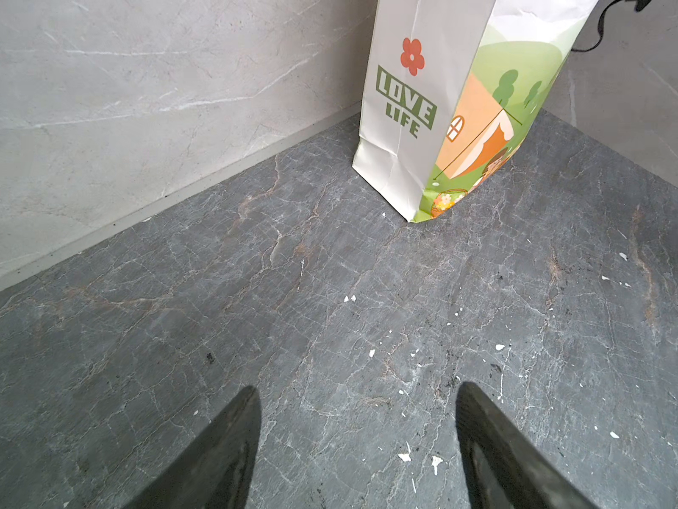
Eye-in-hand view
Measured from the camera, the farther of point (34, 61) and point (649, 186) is point (649, 186).
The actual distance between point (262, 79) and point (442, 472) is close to 16.1 in.
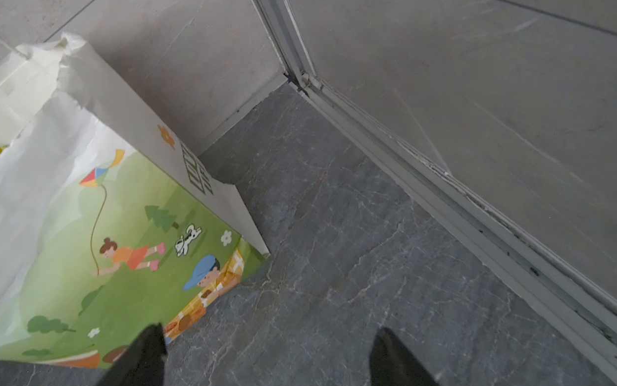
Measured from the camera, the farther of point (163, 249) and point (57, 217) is point (163, 249).
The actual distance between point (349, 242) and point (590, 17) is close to 9.4 in.
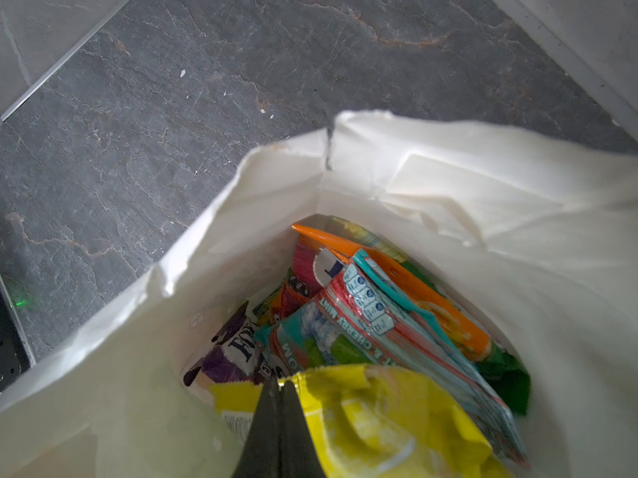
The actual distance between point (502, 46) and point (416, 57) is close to 3.4 in.
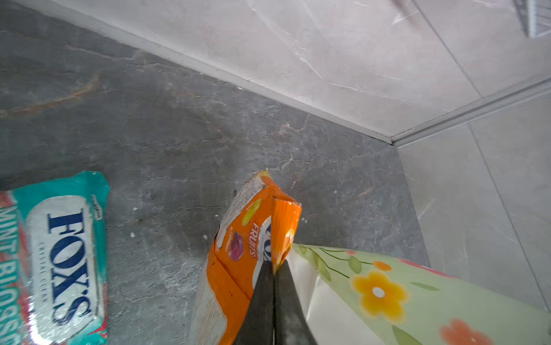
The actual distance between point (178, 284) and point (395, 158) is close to 25.5 in.
